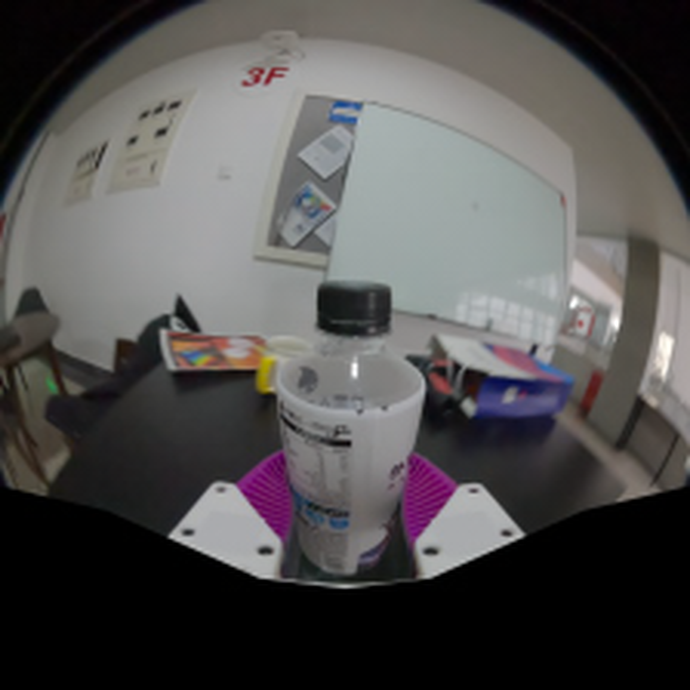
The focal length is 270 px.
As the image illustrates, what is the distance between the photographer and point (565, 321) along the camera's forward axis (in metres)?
3.36

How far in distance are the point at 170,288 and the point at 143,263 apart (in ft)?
0.88

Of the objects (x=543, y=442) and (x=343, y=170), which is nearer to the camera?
(x=543, y=442)

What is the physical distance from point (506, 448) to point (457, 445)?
0.11 meters

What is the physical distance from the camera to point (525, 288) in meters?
1.01

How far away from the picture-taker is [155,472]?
0.21 m

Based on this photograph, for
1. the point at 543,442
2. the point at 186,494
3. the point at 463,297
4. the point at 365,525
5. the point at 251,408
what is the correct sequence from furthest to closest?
the point at 463,297 → the point at 543,442 → the point at 251,408 → the point at 186,494 → the point at 365,525

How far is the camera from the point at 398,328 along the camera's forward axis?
1.46 meters

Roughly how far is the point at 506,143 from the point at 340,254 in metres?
1.47

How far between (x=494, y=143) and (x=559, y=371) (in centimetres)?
144.7

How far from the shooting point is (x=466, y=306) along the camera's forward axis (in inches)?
38.97

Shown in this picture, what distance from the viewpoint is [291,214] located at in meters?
1.21

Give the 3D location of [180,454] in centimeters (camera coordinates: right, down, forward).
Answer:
(-19.9, 13.3, 25.9)

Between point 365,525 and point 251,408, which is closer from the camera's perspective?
point 365,525

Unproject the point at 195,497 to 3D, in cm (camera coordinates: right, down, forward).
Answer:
(-15.4, 15.7, 21.0)

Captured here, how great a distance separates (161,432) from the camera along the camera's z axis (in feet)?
0.92

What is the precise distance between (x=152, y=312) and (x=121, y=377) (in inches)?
39.37

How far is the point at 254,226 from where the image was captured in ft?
4.02

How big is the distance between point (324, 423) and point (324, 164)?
1.41m

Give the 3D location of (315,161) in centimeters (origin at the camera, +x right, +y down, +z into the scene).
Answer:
(-15.1, -92.6, 113.3)

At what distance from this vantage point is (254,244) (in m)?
1.25

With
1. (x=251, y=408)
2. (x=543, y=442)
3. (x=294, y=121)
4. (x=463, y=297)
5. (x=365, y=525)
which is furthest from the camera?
(x=294, y=121)

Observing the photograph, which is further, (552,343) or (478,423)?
(552,343)
